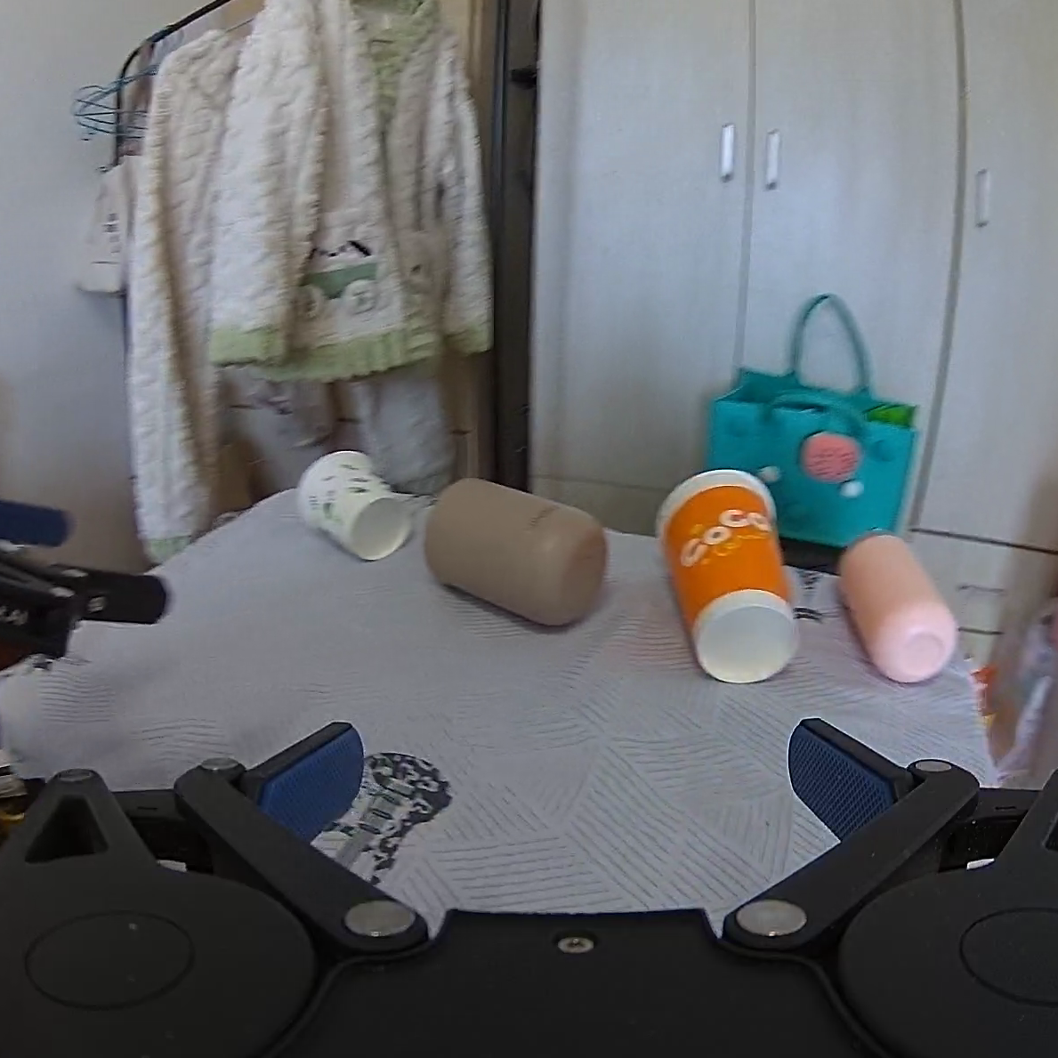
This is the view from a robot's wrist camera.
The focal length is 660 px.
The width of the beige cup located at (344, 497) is 5.8 centimetres.
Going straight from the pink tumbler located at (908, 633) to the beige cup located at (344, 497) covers 40.2 centimetres.
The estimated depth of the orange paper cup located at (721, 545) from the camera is 39.3 centimetres.
